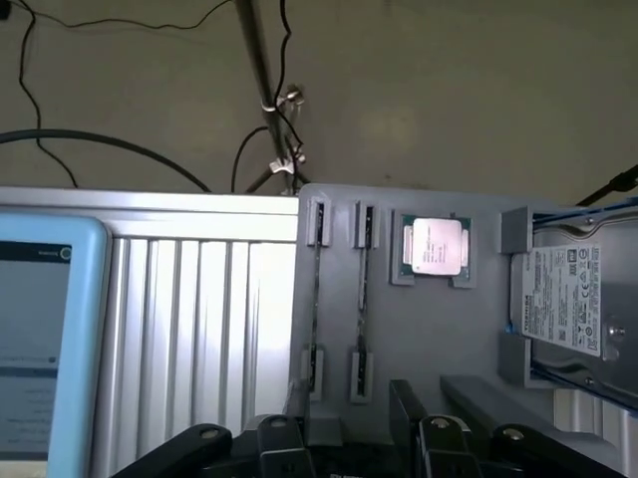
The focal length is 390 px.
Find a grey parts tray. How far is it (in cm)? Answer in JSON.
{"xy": [431, 328], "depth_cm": 30.4}
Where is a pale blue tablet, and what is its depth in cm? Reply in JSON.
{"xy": [54, 256], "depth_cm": 27.6}
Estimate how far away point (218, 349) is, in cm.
30.8
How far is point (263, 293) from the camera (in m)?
0.311
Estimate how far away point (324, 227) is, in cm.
28.4
